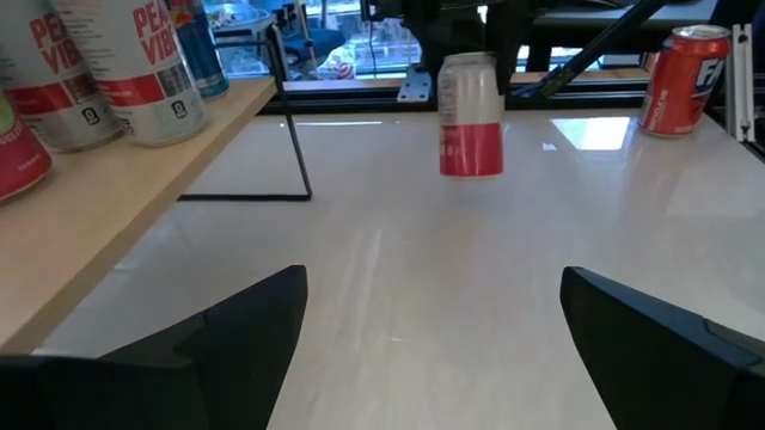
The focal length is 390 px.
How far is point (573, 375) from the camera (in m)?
0.270
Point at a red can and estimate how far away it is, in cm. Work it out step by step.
Location: (471, 102)
Endpoints: (470, 53), (470, 176)
Size in the image = 176 - 53 = 123 px
Actual size ≈ 11.0 cm
Depth = focal length · actual size / size in the image = 390 · 11.0 / 123 = 34.9 cm
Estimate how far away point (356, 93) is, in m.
0.685
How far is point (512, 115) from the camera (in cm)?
59.2
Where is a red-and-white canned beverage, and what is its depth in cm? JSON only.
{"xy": [689, 67], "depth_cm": 44.5}
